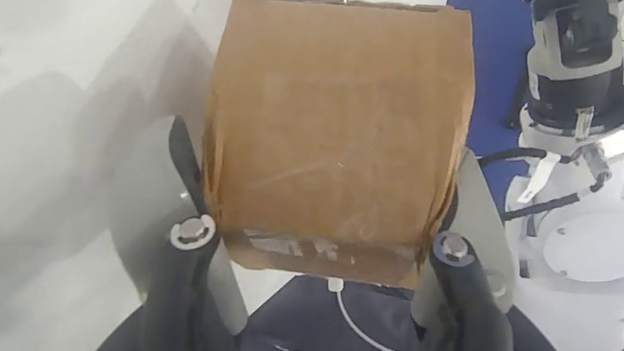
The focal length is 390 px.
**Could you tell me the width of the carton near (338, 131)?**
about 7.4 centimetres

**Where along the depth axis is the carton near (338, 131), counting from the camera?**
about 11.0 centimetres

